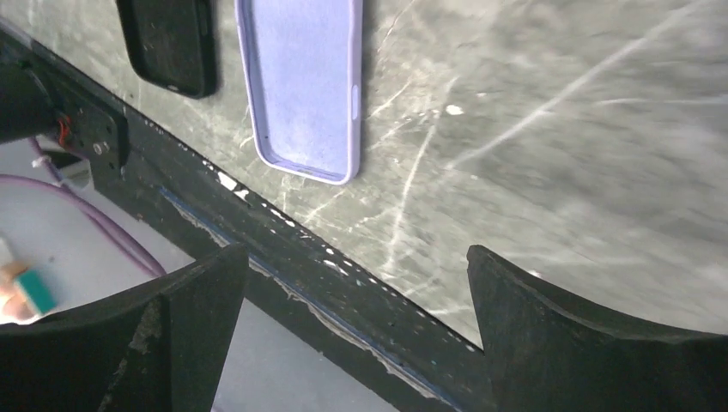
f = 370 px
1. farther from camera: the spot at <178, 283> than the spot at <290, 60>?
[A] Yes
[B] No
B
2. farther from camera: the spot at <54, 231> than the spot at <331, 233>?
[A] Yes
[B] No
A
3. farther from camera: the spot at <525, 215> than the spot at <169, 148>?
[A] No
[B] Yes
A
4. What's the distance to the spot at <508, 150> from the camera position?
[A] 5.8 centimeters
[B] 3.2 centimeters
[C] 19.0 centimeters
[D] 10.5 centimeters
C
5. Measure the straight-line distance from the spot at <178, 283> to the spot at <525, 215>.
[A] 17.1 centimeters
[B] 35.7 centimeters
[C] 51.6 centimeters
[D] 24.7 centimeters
A
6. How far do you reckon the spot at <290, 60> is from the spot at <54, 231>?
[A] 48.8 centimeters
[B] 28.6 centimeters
A
